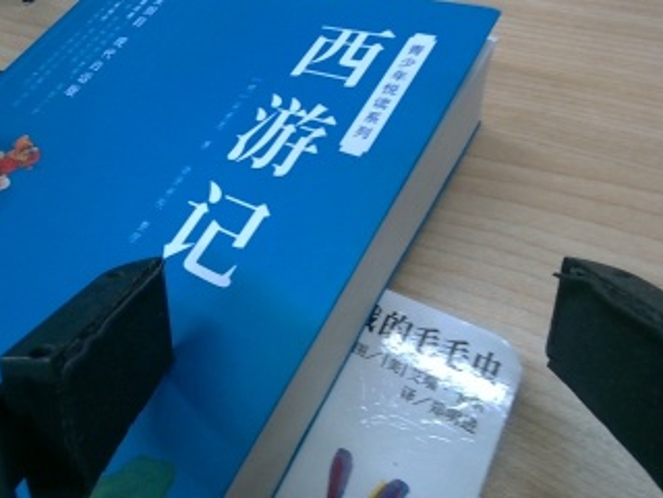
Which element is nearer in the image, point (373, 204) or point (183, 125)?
point (373, 204)

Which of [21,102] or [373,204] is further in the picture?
[21,102]

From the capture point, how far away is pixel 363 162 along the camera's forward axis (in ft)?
0.328

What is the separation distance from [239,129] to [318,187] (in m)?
0.031

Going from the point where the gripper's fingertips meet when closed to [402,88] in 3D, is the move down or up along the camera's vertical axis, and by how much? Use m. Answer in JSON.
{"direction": "up", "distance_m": 0.047}

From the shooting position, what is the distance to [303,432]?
114 mm

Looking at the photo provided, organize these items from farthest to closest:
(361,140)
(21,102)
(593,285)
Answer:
1. (21,102)
2. (361,140)
3. (593,285)

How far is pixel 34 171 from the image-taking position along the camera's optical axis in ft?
0.424

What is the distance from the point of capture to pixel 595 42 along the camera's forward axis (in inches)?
6.78

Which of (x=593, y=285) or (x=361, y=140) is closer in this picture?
(x=593, y=285)

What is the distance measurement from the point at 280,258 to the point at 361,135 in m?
0.035

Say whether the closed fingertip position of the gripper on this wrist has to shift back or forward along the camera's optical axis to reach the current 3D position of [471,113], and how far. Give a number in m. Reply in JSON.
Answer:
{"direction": "forward", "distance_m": 0.024}

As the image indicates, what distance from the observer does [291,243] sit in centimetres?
9.4

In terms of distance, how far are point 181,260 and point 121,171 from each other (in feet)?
0.126

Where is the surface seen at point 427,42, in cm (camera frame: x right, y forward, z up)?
(2.4, 11.5, 5.2)

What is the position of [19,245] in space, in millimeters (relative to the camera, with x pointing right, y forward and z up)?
(-80, 112, 1)

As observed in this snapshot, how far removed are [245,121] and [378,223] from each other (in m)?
0.048

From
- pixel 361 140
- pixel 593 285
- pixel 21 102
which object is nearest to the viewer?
pixel 593 285

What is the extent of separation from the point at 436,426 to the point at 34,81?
0.177 m

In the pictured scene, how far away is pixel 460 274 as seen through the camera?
141mm

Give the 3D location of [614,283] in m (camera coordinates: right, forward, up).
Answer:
(0.046, 0.074, -0.006)

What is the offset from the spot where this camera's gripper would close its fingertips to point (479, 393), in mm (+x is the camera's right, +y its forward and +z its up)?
(31, 2, -28)

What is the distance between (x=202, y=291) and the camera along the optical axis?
9.3 cm

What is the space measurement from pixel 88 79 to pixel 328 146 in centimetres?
10.1

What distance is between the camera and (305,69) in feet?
0.399

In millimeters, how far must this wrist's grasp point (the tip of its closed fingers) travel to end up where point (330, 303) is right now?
27

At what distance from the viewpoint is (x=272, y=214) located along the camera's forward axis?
9.8 centimetres
